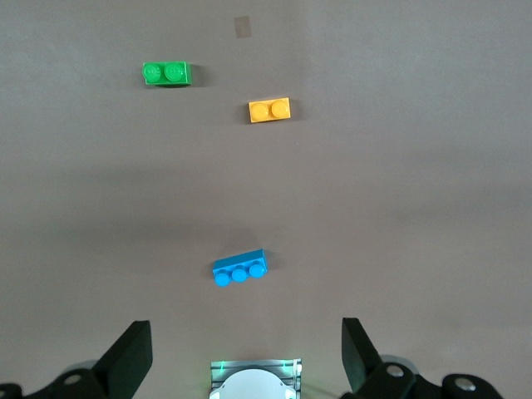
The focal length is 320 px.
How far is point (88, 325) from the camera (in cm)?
65.2
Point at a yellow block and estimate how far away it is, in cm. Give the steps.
Pixel: (267, 110)
Endpoints: (249, 112), (289, 107)
Span in the image = √((289 − 249)² + (112 − 107)²) = 40 px
Physical span ≈ 6.2 cm
Distance from the camera = focal length × physical span ÷ span in the image = 320 × 6.2 ÷ 40 = 49.6 cm
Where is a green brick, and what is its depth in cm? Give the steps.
Pixel: (169, 72)
Endpoints: (143, 73), (190, 73)
Span in the image = 190 − 143 = 47 px
Physical span ≈ 6.8 cm
Distance from the camera = focal length × physical span ÷ span in the image = 320 × 6.8 ÷ 47 = 46.3 cm
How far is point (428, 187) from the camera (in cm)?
58.9
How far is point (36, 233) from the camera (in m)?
0.586
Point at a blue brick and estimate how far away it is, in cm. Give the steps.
Pixel: (237, 268)
Endpoints: (214, 275), (266, 262)
Span in the image = √((266 − 214)² + (275 − 262)²) = 54 px
Physical span ≈ 9.6 cm
Distance from the camera = focal length × physical span ÷ span in the image = 320 × 9.6 ÷ 54 = 56.9 cm
